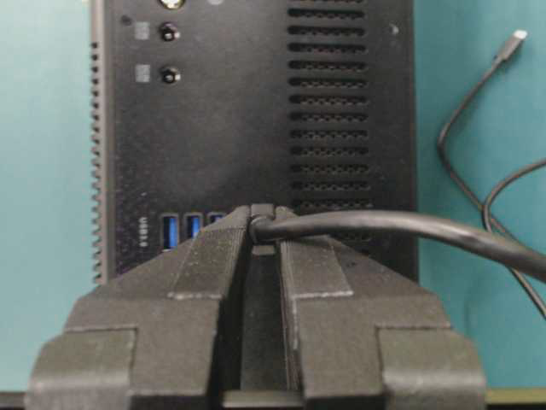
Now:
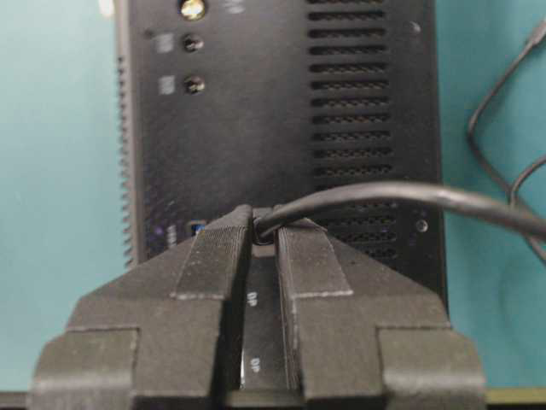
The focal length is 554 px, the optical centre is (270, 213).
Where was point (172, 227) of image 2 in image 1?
[145, 218]
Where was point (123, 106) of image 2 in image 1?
[95, 93]
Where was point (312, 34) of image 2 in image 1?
[292, 30]
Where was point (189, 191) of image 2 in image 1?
[162, 183]
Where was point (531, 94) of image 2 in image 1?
[499, 109]
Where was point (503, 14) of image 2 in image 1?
[474, 31]
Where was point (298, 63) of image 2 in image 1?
[277, 58]
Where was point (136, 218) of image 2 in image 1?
[106, 207]
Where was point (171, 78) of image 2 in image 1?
[147, 66]
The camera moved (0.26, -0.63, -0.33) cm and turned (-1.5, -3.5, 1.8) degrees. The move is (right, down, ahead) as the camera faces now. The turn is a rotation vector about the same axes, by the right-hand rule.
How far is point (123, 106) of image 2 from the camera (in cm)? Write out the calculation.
Match in image 1: (95, 93)
Lens distortion: small
Corrected for the turn = (95, 93) rotated by (1.5, 3.5, -1.8) degrees = (127, 85)
Disparity in y = 85 - 106 = -21 px
Pixels from centre = 85 - 213 = -128 px
Depth = (focal length · move down - pixels from centre · move ahead) / disparity = (554 · (-0.63) - (-128) · (-0.33)) / (-21) = (-349.02 - 42.24) / (-21) = -391.26 / (-21) = 18.6 cm
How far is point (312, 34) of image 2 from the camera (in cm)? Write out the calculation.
Match in image 1: (292, 30)
Lens distortion: small
Corrected for the turn = (292, 30) rotated by (1.5, 3.5, -1.8) degrees = (320, 12)
Disparity in y = 12 - 34 = -22 px
Pixels from centre = 12 - 213 = -201 px
Depth = (focal length · move down - pixels from centre · move ahead) / disparity = (554 · (-0.63) - (-201) · (-0.33)) / (-22) = (-349.02 - 66.33) / (-22) = -415.35 / (-22) = 18.9 cm
